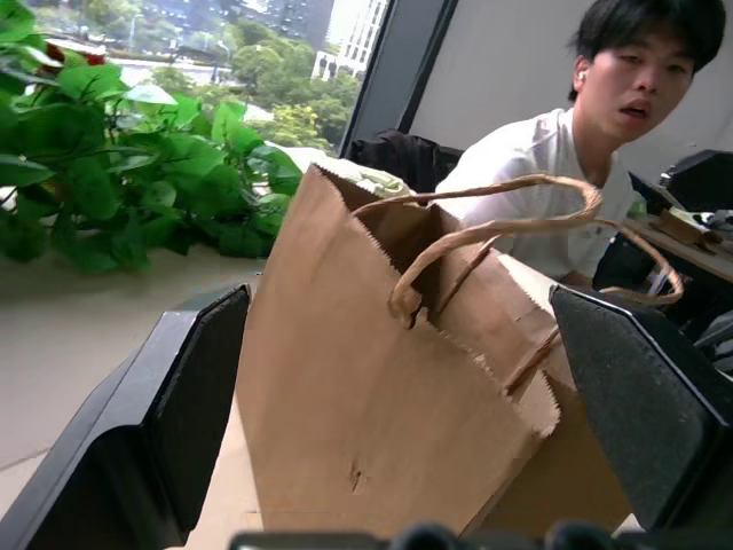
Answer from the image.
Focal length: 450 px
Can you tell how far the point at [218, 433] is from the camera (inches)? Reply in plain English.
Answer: The point at [218, 433] sits about 3.3 in away.
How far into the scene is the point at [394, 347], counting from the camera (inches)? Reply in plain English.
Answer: Roughly 6.4 in.
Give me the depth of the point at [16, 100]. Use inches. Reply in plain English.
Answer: Somewhere near 13.3 in.
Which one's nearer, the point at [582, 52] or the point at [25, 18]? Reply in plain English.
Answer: It looks like the point at [25, 18] is nearer.
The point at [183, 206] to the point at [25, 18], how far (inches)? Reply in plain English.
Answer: About 6.9 in.
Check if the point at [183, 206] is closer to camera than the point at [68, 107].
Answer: Nope.
